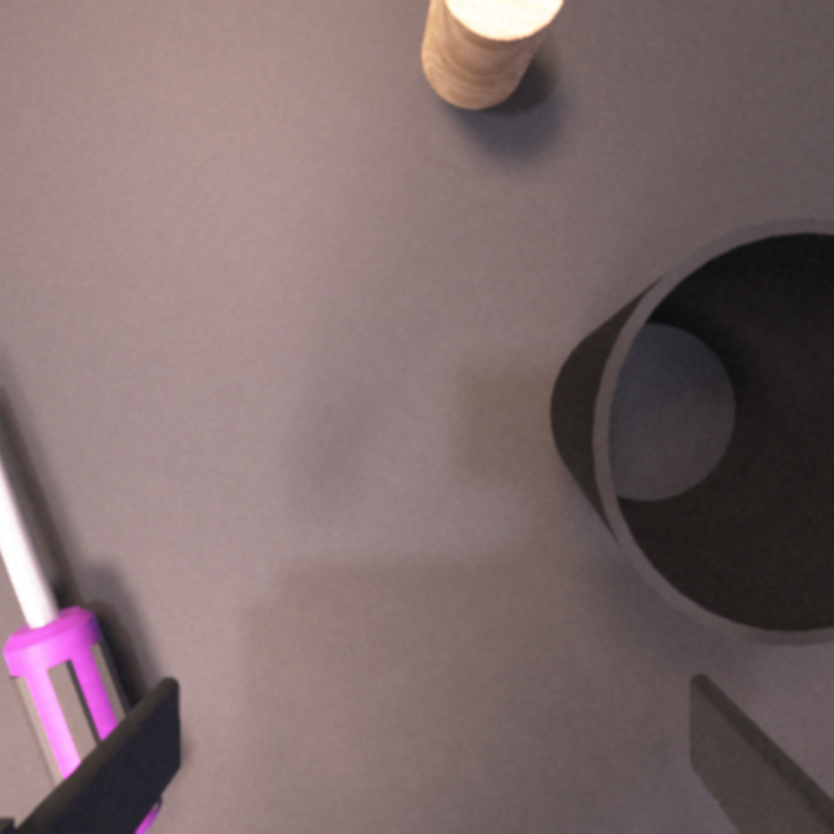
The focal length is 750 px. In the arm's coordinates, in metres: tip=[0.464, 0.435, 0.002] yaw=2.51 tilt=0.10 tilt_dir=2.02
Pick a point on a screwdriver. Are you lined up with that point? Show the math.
Screwdriver: pixel (52, 642)
Spot straight below the gripper: (411, 613)
Gap right in the picture ~ -0.099 m
Gap up in the picture ~ 0.003 m
Picture right, in the arm's axes = (cos(yaw), sin(yaw)) = (cos(2.51), sin(2.51)) = (-0.807, 0.590)
Picture up, in the arm's axes = (-sin(yaw), cos(yaw)) = (-0.590, -0.807)
Move = gap right * picture right + gap up * picture up = -0.099 * (-0.807, 0.590) + 0.003 * (-0.590, -0.807) = (0.078, -0.061) m
New position = tip + move = (0.464, 0.435) + (0.078, -0.061) = (0.542, 0.374) m
Distance to move = sqrt(0.078**2 + (-0.061)**2) = 0.099 m
Lined up (within 0.02 m)? 0.099 >= 0.02, so no
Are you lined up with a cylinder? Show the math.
Cylinder: pixel (482, 47)
Spot straight below the gripper: (411, 613)
Gap right in the picture ~ 0.017 m
Gap up in the picture ~ 0.155 m
Picture right, in the arm's axes = (cos(yaw), sin(yaw)) = (cos(2.51), sin(2.51)) = (-0.807, 0.590)
Picture up, in the arm's axes = (-sin(yaw), cos(yaw)) = (-0.590, -0.807)
Move = gap right * picture right + gap up * picture up = 0.017 * (-0.807, 0.590) + 0.155 * (-0.590, -0.807) = (-0.105, -0.115) m
New position = tip + move = (0.464, 0.435) + (-0.105, -0.115) = (0.359, 0.320) m
Distance to move = sqrt((-0.105)**2 + (-0.115)**2) = 0.156 m
Lined up (within 0.02 m)? 0.156 >= 0.02, so no
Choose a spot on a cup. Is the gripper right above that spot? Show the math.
Cup: pixel (782, 430)
Spot straight below the gripper: (411, 613)
Gap right in the picture ~ 0.105 m
Gap up in the picture ~ 0.057 m
Picture right, in the arm's axes = (cos(yaw), sin(yaw)) = (cos(2.51), sin(2.51)) = (-0.807, 0.590)
Picture up, in the arm's axes = (-sin(yaw), cos(yaw)) = (-0.590, -0.807)
Move = gap right * picture right + gap up * picture up = 0.105 * (-0.807, 0.590) + 0.057 * (-0.590, -0.807) = (-0.118, 0.016) m
New position = tip + move = (0.464, 0.435) + (-0.118, 0.016) = (0.346, 0.451) m
Distance to move = sqrt((-0.118)**2 + 0.016**2) = 0.119 m
Lined up (within 0.02 m)? 0.119 >= 0.02, so no
